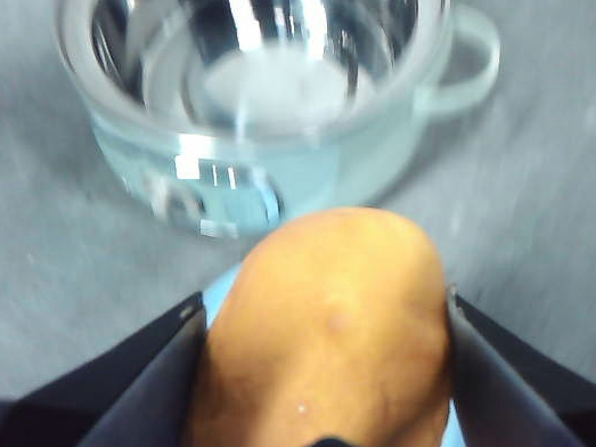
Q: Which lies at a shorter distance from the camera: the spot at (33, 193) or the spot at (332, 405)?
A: Of the spot at (33, 193) and the spot at (332, 405), the shallower in depth is the spot at (332, 405).
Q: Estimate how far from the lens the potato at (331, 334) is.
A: The potato at (331, 334) lies at roughly 10.0 cm from the camera.
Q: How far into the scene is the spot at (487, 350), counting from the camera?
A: From the look of it, the spot at (487, 350) is 9.9 cm from the camera.
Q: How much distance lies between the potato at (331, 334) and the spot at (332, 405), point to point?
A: The distance from the potato at (331, 334) to the spot at (332, 405) is 1.3 cm.
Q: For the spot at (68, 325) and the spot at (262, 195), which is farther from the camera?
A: Comparing the spot at (68, 325) with the spot at (262, 195), the object at greater depth is the spot at (68, 325).
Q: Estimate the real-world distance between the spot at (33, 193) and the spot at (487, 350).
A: Going straight from the spot at (33, 193) to the spot at (487, 350) covers 40.0 cm.
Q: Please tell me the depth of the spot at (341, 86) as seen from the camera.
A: Measured from the camera, the spot at (341, 86) is 40.2 cm away.
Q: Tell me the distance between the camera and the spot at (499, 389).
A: The spot at (499, 389) is at a depth of 9.5 cm.
